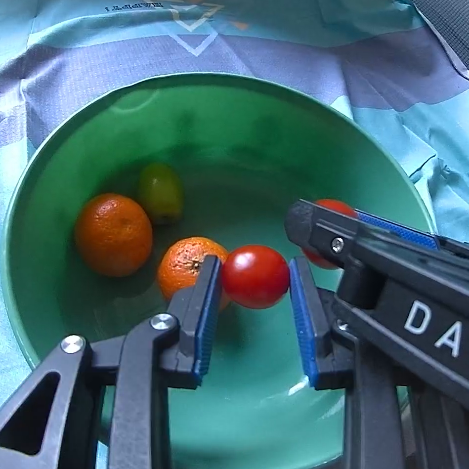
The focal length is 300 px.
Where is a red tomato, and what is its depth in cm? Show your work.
Position in the image: (254, 275)
Opposite edges: (255, 244), (255, 309)
Apparent size = 309 - 244 = 65 px
Actual size: about 2.6 cm
Distance = focal length * actual size / apparent size = 300 * 2.6 / 65 = 12.0 cm
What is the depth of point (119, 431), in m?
0.039
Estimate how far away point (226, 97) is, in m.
0.190
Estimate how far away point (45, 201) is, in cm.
11.7
